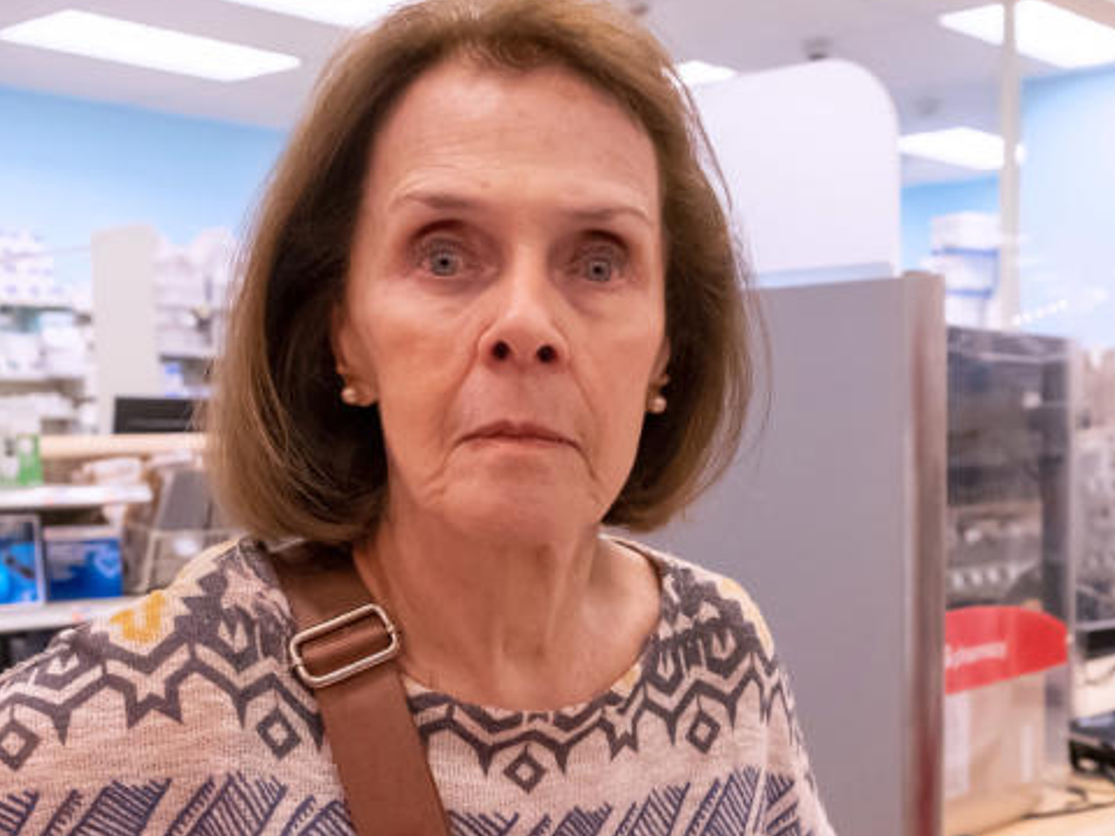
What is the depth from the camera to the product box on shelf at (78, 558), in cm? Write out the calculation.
Edges: (42, 563), (124, 563)
Real size across the view ≈ 26.6 cm
Apparent size = 124 - 42 = 82 px
Focal length ≈ 1680 px
Depth = focal length · real size / apparent size = 1680 · 26.6 / 82 = 545.0 cm
